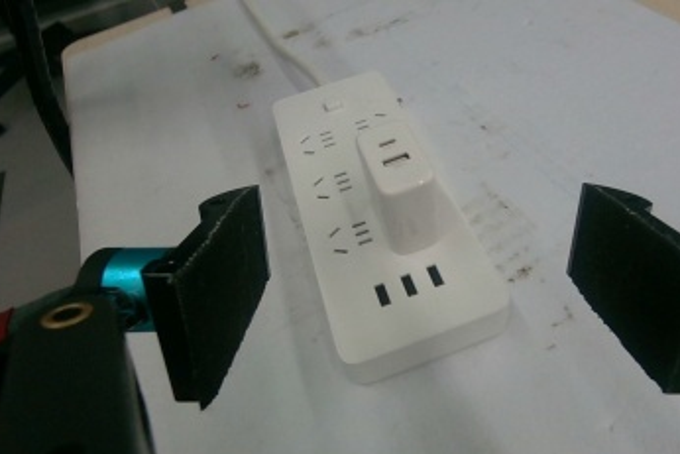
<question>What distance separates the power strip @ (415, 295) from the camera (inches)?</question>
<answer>Around 8.2 inches.</answer>
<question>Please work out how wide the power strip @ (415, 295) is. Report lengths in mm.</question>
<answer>Around 83 millimeters.</answer>
